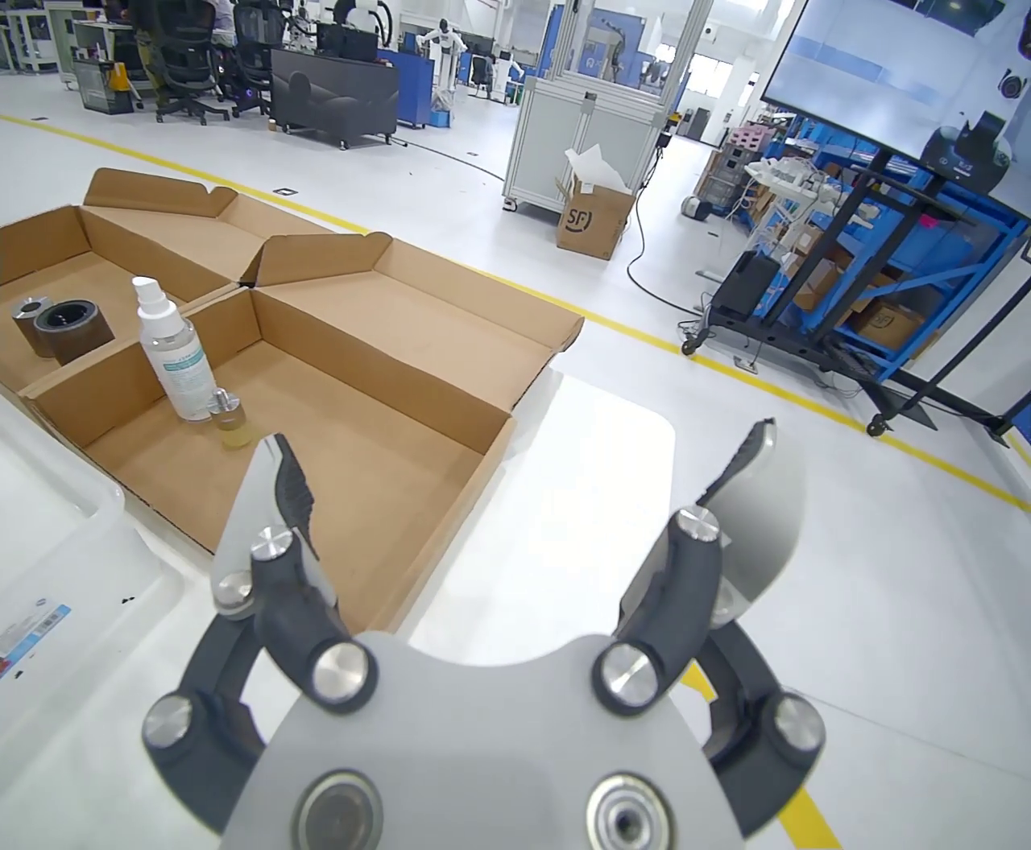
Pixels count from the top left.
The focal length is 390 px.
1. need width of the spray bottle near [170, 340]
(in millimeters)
42mm
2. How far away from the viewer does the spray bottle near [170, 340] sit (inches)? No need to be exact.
12in
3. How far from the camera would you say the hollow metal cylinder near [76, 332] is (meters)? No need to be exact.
0.32m
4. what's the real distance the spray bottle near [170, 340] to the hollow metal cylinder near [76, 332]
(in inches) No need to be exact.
5in
